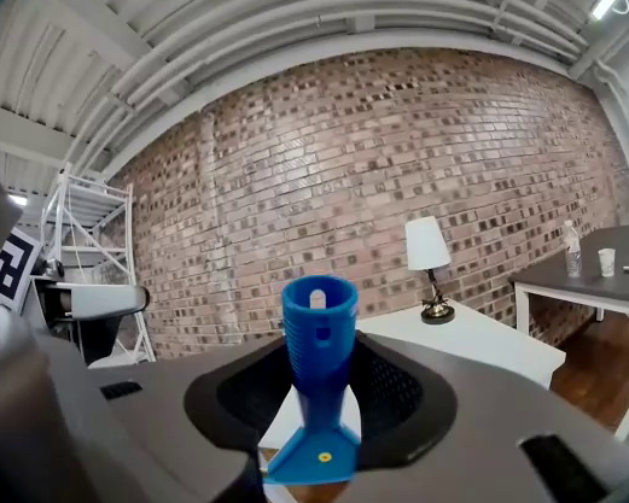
[request] Of the two, pixel x=395, y=327 and the blue squeegee near x=318, y=374, which one is farther back?
[reply] pixel x=395, y=327
[request] What is the distance between the blue squeegee near x=318, y=374 and pixel x=236, y=245, measured point to point? (Unit: cm) Digits only.
[reply] 96.8
[request] Depth reading at pixel x=258, y=253? (Unit: cm) Digits only.
[reply] 91.7
[request] How much distance separates the camera from pixel x=178, y=253? (Unit: cm) Digits only.
[reply] 103.2
[request] How much is the distance from pixel x=178, y=253 to pixel x=395, y=327? (Unit: cm) Digits only.
[reply] 128.2
[request] Is pixel x=314, y=264 more distant from the camera than 120 centimeters?
[reply] no
